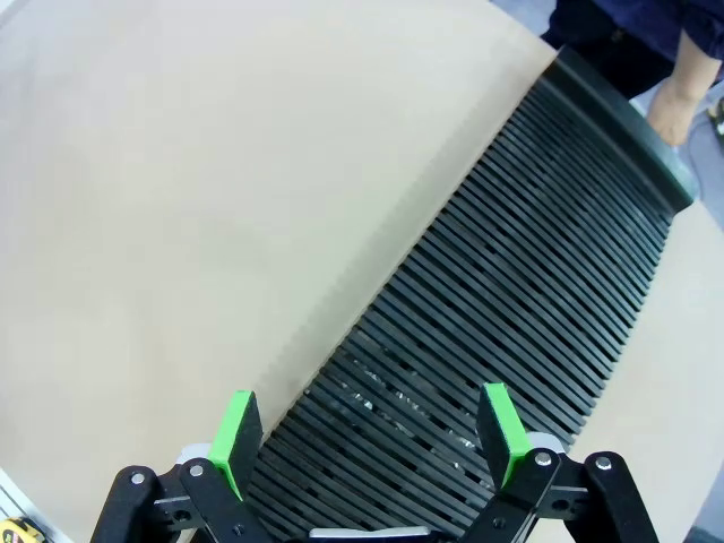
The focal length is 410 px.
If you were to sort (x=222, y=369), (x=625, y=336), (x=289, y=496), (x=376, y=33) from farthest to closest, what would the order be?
1. (x=376, y=33)
2. (x=625, y=336)
3. (x=222, y=369)
4. (x=289, y=496)

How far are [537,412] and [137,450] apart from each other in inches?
10.42

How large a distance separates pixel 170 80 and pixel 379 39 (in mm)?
171

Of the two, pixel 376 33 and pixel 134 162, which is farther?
pixel 376 33

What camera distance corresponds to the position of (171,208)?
250 millimetres

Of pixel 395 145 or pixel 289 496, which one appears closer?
pixel 289 496

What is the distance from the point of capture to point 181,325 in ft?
0.789

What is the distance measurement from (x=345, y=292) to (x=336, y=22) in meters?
0.226

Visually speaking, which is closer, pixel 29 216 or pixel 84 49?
pixel 29 216

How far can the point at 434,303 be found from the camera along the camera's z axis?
0.245 m

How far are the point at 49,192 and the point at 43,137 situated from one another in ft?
0.177

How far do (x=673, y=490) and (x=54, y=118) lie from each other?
2.107ft

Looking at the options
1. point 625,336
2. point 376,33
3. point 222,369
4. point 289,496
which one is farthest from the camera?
point 376,33

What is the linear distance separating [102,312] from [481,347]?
0.248 metres

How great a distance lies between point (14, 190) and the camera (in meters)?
0.232

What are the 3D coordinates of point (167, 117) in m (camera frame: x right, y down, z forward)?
(-0.143, -0.120, 0.259)

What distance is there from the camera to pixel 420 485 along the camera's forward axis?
227 millimetres

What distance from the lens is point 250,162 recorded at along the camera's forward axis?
263 millimetres

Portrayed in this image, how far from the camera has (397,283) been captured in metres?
0.244

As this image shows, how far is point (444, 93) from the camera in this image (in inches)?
11.62

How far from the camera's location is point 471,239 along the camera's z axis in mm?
253

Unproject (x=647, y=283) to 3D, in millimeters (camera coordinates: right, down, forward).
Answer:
(229, 2, 272)

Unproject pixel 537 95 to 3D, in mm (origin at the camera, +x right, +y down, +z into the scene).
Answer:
(140, -148, 284)
